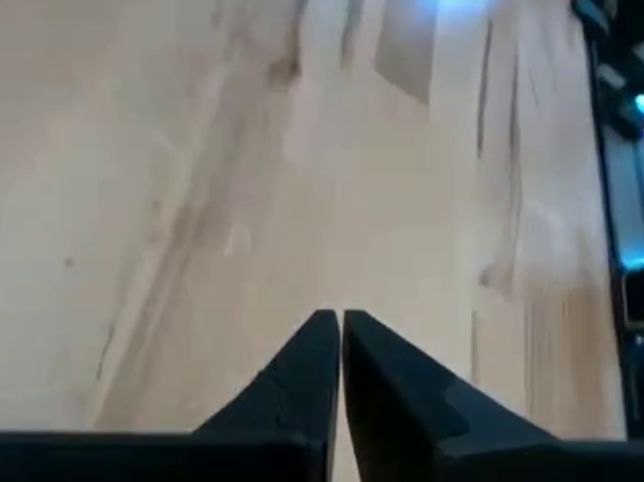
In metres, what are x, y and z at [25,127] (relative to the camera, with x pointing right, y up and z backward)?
(-0.108, 0.041, -0.185)

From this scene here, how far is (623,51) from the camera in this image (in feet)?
2.054

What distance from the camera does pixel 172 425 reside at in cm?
18.0

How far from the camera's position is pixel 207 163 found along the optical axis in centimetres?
22.5

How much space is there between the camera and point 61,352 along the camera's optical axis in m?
0.167

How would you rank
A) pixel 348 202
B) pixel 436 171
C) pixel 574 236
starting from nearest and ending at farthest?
pixel 348 202, pixel 436 171, pixel 574 236

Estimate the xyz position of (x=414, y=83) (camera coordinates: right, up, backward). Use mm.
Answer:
(57, 98, -333)

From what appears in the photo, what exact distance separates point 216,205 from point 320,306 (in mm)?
63

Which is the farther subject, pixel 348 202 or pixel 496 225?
pixel 496 225

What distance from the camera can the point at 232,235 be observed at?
220 millimetres

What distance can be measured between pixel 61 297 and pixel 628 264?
390 millimetres

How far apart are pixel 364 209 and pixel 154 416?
0.144 m

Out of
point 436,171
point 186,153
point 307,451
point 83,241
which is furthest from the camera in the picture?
point 436,171

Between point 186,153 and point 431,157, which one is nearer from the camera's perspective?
point 186,153

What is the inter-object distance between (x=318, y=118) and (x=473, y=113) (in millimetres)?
136

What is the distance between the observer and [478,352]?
0.283 metres

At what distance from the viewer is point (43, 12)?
20.5 centimetres

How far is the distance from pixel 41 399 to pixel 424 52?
302 millimetres

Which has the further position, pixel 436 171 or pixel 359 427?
pixel 436 171

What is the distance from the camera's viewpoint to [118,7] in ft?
0.742

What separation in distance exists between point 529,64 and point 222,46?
0.277m

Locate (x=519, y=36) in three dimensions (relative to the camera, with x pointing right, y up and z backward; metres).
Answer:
(0.158, 0.165, -0.433)

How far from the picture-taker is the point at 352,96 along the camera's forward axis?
0.971 ft
